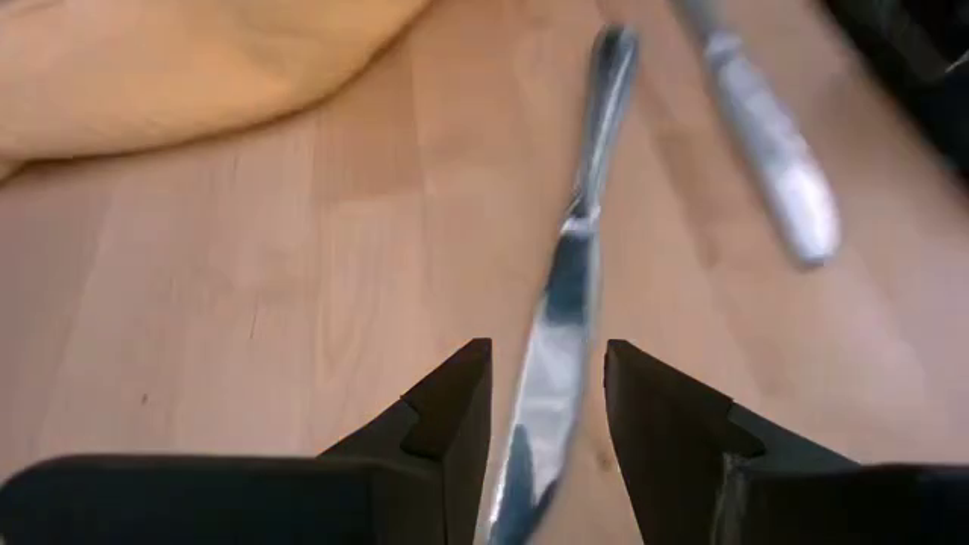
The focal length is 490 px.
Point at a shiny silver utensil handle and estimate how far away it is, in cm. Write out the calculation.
Location: (795, 188)
Edge pixels: (748, 158), (798, 133)
Size in the image = sqrt((798 - 748)^2 + (158 - 133)^2) = 56 px
Physical size ≈ 2.2 cm
Depth = focal length * physical size / size in the image = 490 * 2.2 / 56 = 19.2 cm
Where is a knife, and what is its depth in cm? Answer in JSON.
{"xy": [556, 355], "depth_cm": 16.1}
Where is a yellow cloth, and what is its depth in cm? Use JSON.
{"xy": [137, 74], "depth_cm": 22.4}
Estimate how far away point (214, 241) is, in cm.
20.0
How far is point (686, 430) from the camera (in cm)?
6.5
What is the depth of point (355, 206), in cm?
20.0
